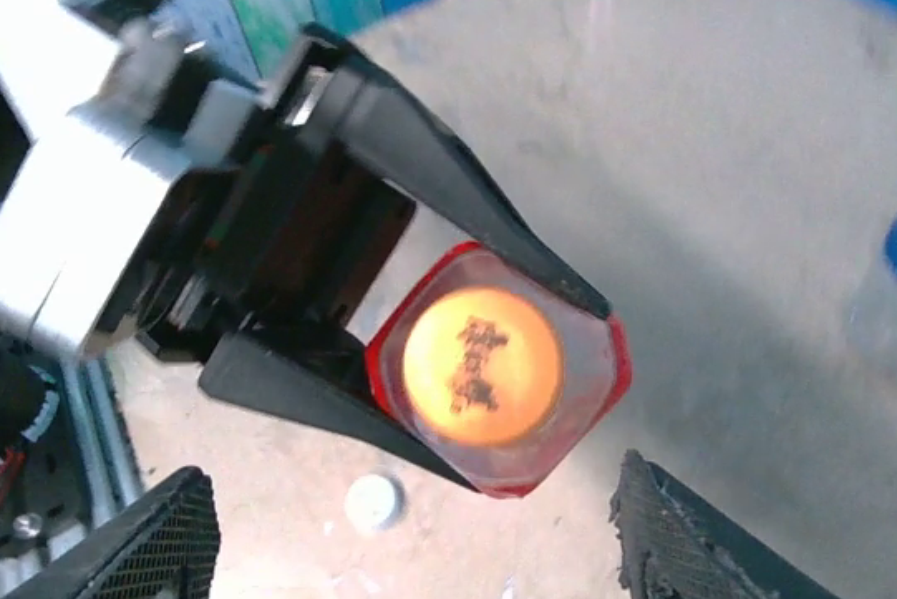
- Which way to the orange cap at (480, 355) from the tool tip, left or right?
- Right
- Quick check: fingertips to the orange cap at (480, 355), along the approach axis, how far? I need it in centimeters. Roughly is fine.
- 3 cm
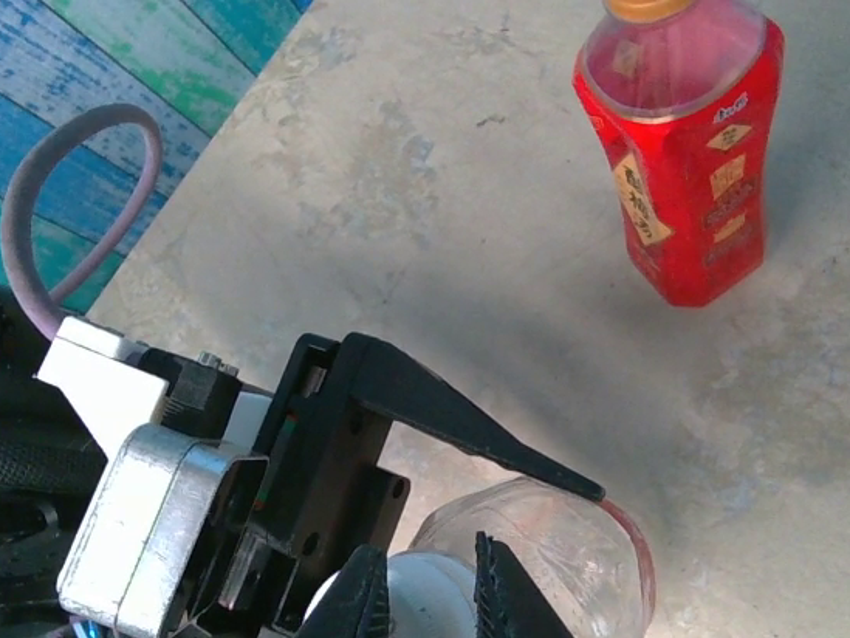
- Which way to the red bottle at (682, 171) from the tool tip, left or right?
- Right
- Quick check: fingertips to the red bottle at (682, 171), along the approach axis, how far? I need it in centimeters. Roughly is fine.
- 16 cm
